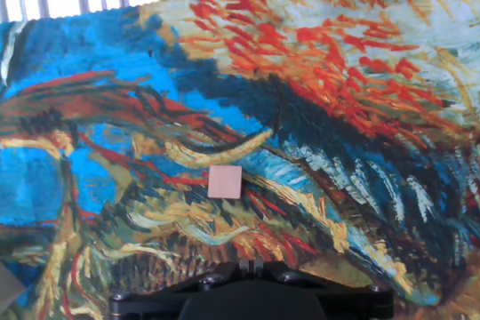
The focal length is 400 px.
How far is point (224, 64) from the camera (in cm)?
39.2
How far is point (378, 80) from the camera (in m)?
0.40
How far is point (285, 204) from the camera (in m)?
0.39
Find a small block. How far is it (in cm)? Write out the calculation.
Location: (225, 174)
Endpoints: (224, 165), (224, 198)
Span in pixels = 198 - 165 = 33 px
Physical span ≈ 3.0 cm
Distance = focal length × physical span / span in pixels = 400 × 3.0 / 33 = 36.4 cm
